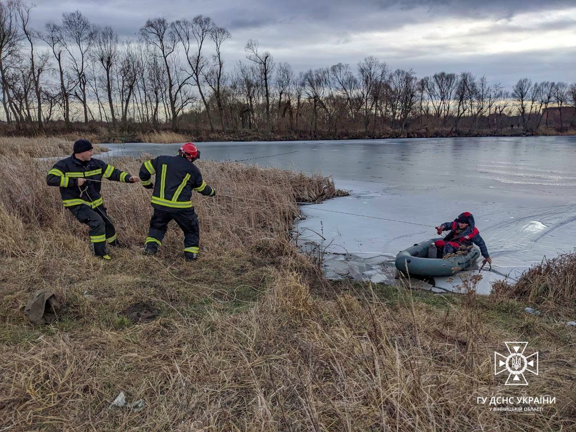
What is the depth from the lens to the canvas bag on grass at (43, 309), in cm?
318.2
